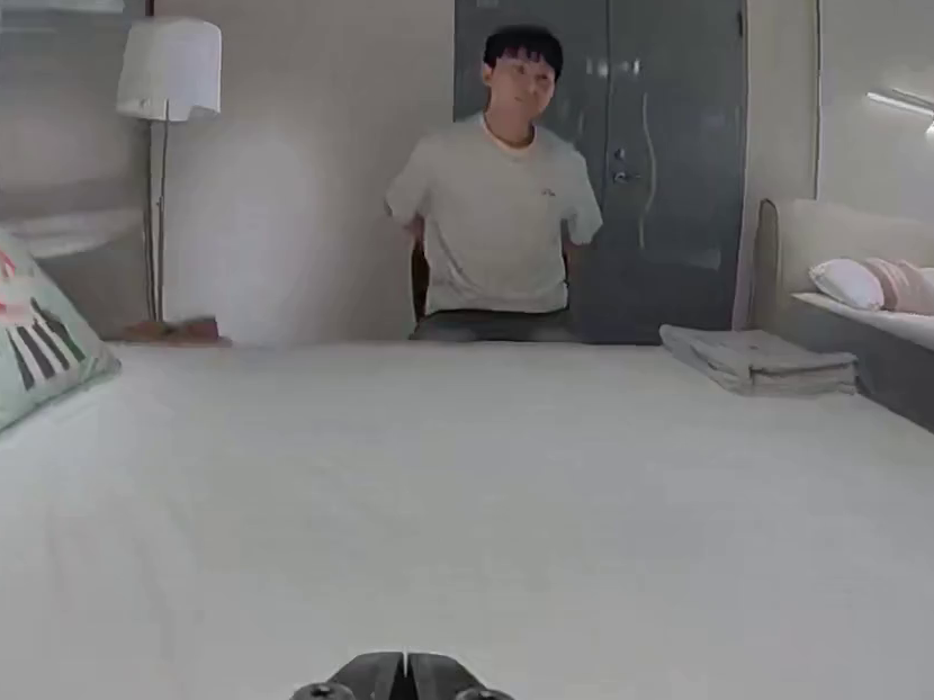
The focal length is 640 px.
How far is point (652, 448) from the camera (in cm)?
78.9
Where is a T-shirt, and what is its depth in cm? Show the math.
Position in the image: (499, 205)
Edge pixels: (466, 120), (526, 312)
Span in pixels = sqrt((526 - 466)^2 + (312 - 120)^2) = 201 px
True span: about 48.6 cm
Depth = focal length * true span / span in pixels = 640 * 48.6 / 201 = 154.7 cm
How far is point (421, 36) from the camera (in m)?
2.509
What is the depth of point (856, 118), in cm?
263.4
